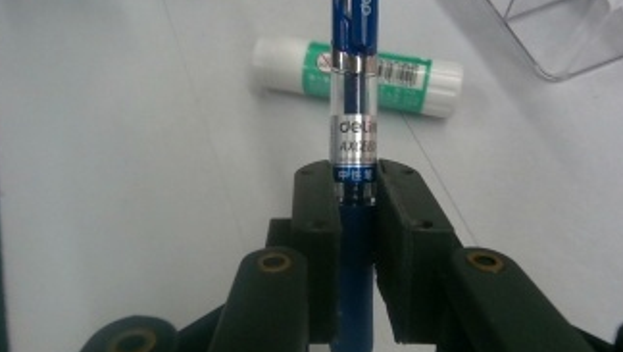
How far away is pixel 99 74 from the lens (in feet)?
0.76

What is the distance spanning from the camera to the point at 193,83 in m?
0.22

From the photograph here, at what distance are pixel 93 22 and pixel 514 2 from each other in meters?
0.23

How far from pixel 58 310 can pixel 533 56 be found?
0.25 meters

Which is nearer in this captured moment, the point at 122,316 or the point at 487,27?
the point at 122,316

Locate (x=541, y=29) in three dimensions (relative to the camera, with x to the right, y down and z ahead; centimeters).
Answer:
(11.7, -7.4, 20.9)

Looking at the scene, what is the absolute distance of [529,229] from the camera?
177 millimetres

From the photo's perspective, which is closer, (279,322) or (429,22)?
(279,322)

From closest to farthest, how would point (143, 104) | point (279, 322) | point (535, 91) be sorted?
point (279, 322) < point (535, 91) < point (143, 104)

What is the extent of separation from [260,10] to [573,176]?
18.3 centimetres

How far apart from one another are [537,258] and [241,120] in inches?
5.87

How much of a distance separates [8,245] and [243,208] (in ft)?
0.37

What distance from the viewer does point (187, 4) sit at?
24.6cm

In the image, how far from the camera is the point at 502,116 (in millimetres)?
198

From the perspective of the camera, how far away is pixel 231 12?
0.788ft

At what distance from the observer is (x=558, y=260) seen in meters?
0.17

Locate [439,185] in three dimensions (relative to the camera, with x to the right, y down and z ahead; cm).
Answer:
(5.8, 0.4, 18.8)

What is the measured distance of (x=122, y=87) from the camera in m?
0.23

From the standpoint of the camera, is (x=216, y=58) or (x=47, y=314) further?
(x=216, y=58)

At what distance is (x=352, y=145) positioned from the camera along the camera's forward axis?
87 millimetres

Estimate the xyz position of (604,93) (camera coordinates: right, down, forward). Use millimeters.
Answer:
(141, -40, 197)

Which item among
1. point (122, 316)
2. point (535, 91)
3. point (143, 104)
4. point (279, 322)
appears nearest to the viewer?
point (279, 322)

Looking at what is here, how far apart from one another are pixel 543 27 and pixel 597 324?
0.459 ft
